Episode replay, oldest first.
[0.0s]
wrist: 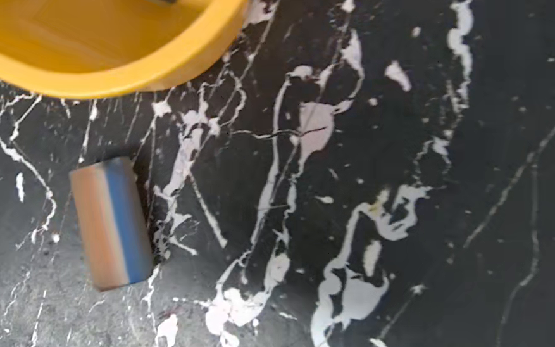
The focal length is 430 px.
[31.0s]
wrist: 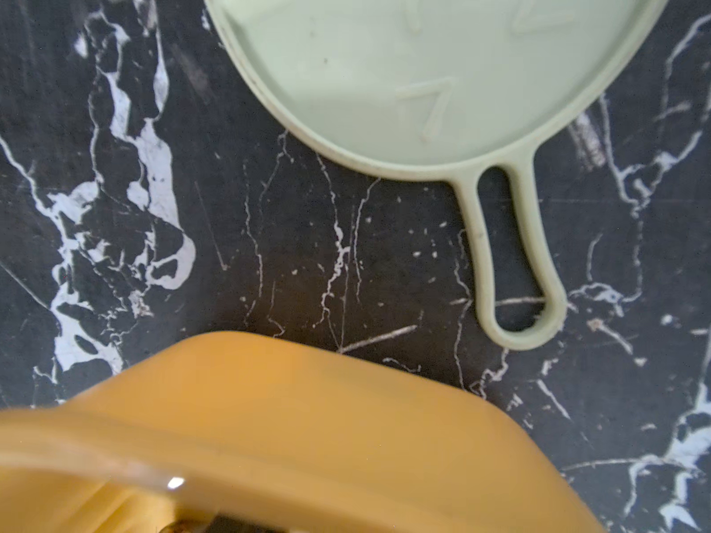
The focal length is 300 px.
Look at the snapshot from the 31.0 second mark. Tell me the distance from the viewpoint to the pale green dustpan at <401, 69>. 0.080 metres
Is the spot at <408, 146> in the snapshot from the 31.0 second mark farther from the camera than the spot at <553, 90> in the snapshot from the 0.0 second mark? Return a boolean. False
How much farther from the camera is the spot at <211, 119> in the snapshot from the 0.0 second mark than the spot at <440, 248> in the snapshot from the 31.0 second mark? 0.070 metres
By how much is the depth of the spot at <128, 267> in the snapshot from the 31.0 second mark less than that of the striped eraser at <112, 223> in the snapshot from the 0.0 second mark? 0.048 metres
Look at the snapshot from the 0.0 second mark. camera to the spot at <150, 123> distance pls 0.166 metres
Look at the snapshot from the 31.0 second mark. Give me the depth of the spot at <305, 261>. 0.100 metres
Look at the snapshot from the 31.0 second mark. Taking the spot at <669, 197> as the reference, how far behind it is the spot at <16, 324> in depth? 0.025 metres
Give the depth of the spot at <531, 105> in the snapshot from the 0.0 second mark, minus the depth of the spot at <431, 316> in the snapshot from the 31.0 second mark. 0.065 metres
